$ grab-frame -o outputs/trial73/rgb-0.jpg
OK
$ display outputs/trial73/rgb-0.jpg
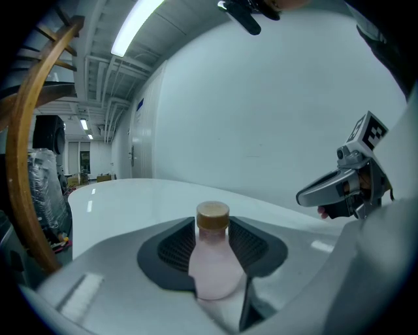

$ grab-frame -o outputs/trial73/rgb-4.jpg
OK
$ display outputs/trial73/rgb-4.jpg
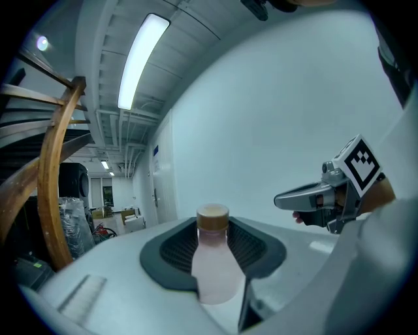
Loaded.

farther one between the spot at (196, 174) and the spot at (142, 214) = The spot at (142, 214)
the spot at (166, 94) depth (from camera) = 48.3 inches
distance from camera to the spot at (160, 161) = 52.3 inches
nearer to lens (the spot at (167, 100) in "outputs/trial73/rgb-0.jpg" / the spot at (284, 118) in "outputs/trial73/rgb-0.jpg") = The spot at (284, 118) in "outputs/trial73/rgb-0.jpg"
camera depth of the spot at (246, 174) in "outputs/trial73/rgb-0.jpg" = 15.9 inches
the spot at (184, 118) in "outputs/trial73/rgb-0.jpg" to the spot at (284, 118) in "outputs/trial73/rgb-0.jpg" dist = 21.6 inches
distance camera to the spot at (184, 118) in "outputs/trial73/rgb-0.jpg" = 23.2 inches
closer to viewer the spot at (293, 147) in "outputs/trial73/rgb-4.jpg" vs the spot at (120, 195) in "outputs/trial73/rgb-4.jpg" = The spot at (293, 147) in "outputs/trial73/rgb-4.jpg"
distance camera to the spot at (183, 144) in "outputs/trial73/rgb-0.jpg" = 23.9 inches
